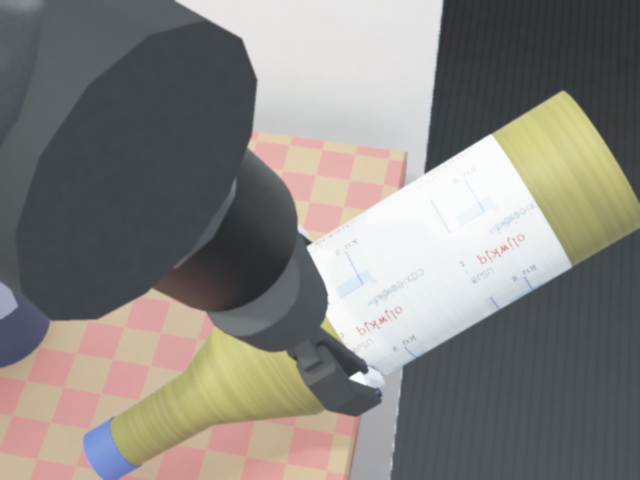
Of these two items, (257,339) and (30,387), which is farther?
(30,387)

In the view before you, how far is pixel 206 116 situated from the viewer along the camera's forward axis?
279mm

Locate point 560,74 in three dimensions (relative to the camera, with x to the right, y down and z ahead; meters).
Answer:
(0.449, -0.309, 1.973)

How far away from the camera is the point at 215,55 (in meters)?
0.268

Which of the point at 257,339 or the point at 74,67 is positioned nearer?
the point at 74,67

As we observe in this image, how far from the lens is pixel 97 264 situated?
273mm

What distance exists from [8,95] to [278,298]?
7.10 inches

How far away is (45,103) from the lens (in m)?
0.235

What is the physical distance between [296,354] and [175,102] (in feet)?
0.589

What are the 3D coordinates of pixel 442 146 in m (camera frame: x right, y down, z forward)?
(0.217, -0.166, 1.872)

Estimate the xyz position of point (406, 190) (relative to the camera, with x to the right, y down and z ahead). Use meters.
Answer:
(0.042, -0.024, 0.516)

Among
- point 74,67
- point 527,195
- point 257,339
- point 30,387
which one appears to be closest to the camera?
point 74,67

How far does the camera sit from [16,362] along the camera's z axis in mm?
615

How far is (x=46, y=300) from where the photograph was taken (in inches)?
10.34

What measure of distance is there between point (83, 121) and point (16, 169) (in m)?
0.018

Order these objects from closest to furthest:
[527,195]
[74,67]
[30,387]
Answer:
[74,67] < [527,195] < [30,387]

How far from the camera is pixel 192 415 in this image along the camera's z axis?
0.535 metres

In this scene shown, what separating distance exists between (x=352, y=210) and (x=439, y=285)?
0.201 metres

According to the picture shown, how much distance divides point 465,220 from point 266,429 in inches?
7.29

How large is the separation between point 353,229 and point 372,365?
0.066 metres

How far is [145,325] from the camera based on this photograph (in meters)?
0.636

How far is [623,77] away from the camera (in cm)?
196.7

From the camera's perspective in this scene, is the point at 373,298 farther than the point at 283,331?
Yes
